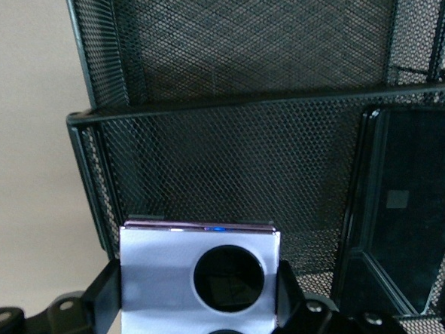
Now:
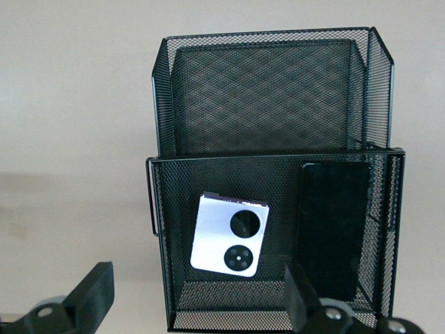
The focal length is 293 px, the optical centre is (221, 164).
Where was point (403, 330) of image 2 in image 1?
on the gripper
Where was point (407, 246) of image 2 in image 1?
hidden
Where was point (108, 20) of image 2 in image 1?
out of view
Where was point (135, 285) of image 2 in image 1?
hidden
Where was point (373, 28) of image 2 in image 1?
out of view
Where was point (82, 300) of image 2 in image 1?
on the gripper
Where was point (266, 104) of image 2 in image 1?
[270, 16]
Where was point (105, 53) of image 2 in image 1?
out of view
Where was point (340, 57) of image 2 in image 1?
out of view
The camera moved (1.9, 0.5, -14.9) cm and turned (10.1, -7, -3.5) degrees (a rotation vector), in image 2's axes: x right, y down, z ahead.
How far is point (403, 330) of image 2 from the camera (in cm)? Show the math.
Same point in image 1: it moves with the camera, so can't triangulate
Estimated depth ≈ 9.3 cm
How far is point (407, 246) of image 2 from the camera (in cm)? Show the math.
Same point in image 1: hidden, so can't triangulate
Estimated depth ≈ 45.6 cm
